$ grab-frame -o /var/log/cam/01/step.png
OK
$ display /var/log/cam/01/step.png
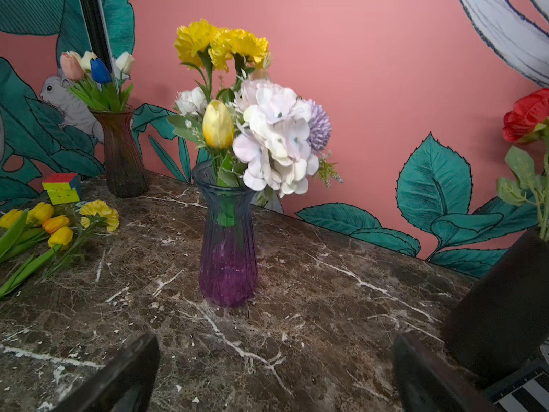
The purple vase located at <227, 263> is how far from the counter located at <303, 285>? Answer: around 18.2 centimetres
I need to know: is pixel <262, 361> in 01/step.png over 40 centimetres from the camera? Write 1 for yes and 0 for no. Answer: 0
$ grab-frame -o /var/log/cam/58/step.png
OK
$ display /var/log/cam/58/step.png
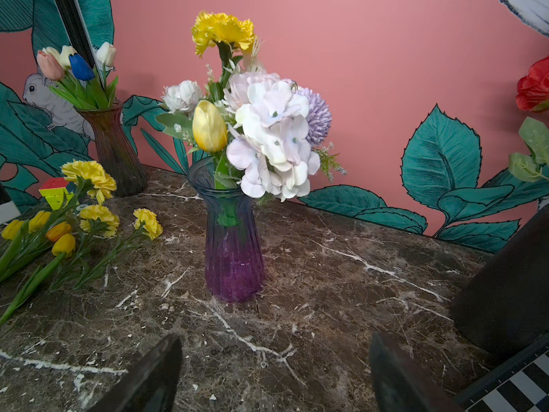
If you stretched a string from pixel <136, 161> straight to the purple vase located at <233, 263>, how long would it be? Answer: around 46.7 centimetres
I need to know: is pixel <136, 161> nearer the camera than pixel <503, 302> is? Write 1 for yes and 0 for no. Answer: 0
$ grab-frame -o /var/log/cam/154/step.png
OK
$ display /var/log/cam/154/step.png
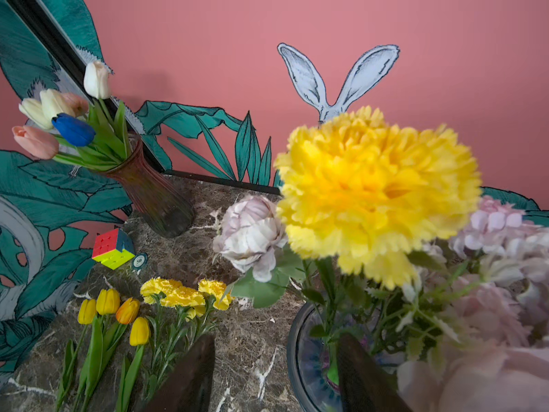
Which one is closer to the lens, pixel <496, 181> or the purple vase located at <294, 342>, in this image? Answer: the purple vase located at <294, 342>
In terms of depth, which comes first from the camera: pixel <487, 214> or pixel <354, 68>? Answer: pixel <487, 214>
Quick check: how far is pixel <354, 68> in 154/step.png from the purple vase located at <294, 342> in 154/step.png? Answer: around 34.2 centimetres
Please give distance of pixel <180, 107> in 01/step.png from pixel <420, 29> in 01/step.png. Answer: around 46.3 centimetres
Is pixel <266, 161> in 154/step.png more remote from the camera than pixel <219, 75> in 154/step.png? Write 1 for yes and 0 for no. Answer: 1
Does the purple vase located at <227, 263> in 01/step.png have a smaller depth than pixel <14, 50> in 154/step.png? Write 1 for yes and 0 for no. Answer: 1
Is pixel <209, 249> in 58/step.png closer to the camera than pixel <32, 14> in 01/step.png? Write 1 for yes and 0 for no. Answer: 1
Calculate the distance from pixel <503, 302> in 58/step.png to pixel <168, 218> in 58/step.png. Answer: around 64.4 centimetres
